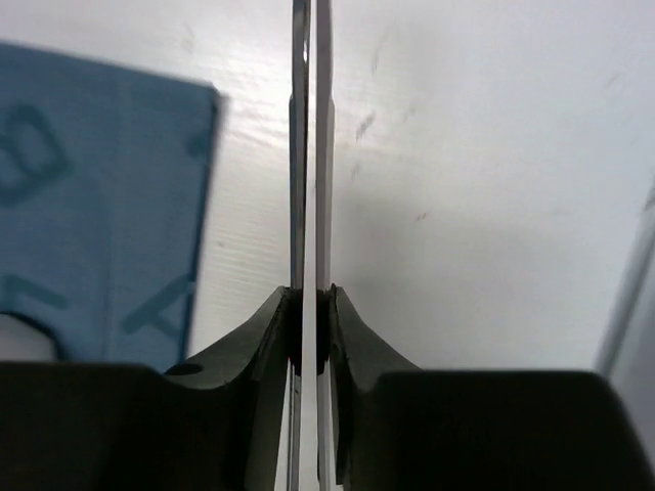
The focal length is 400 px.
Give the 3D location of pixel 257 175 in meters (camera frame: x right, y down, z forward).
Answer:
(-0.040, -0.043, 0.227)

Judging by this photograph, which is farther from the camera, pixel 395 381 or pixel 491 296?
pixel 491 296

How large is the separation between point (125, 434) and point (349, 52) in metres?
0.220

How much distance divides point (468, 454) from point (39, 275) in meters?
0.282

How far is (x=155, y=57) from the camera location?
0.216m

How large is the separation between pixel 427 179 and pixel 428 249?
1.57 inches

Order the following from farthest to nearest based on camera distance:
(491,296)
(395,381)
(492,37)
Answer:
(491,296) → (492,37) → (395,381)

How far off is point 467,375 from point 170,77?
0.226m

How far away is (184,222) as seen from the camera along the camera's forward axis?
231 millimetres

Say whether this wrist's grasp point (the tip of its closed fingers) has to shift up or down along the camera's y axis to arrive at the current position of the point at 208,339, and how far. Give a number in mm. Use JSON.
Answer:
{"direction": "down", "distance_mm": 38}

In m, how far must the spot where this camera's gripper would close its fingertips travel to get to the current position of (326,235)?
0.088

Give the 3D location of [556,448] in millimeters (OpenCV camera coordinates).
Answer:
(17, 15, 30)

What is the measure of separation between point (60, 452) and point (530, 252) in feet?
0.805

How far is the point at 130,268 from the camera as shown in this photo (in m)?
0.238

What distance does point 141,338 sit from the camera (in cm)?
24.7

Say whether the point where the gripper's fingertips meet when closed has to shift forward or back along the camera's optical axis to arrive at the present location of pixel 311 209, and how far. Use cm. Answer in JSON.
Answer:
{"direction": "forward", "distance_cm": 8.1}

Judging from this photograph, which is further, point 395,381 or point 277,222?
point 277,222

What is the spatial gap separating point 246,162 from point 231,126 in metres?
0.021

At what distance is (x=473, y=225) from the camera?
23.0cm

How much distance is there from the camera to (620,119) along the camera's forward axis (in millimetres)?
216

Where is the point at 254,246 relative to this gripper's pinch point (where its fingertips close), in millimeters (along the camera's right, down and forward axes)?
(-37, -20, 86)

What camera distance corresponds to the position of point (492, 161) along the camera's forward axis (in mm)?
222

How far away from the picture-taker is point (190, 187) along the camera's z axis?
226 millimetres

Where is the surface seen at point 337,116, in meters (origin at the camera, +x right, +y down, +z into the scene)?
(0.005, -0.074, 0.220)

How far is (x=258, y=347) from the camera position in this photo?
0.090 metres

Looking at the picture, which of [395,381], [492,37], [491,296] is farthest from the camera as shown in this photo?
[491,296]
